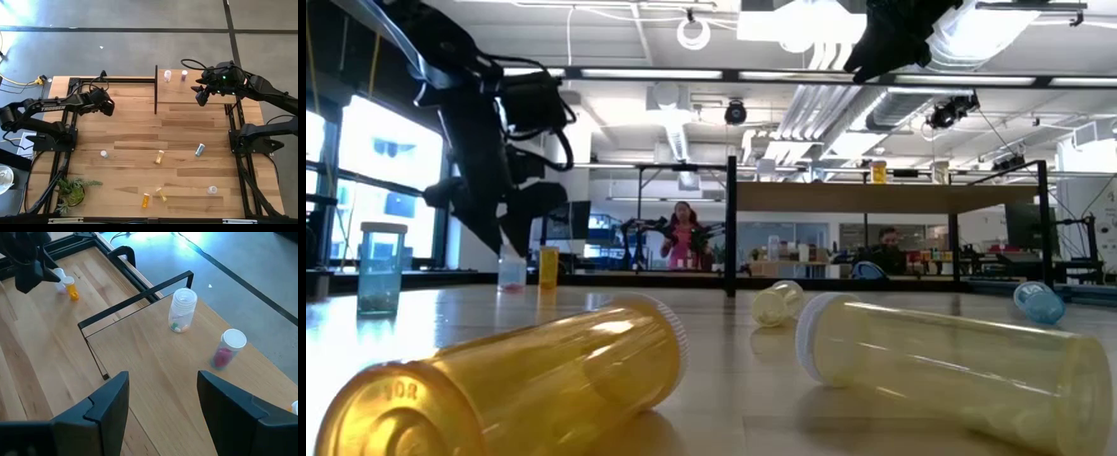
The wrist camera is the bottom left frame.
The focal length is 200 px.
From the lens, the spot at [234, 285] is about 1.82 meters away.
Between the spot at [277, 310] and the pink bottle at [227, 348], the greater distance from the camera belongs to the spot at [277, 310].
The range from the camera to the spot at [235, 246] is 2.14 meters.
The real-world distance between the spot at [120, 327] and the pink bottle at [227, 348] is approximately 0.16 meters.
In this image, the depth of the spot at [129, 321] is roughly 0.32 meters.
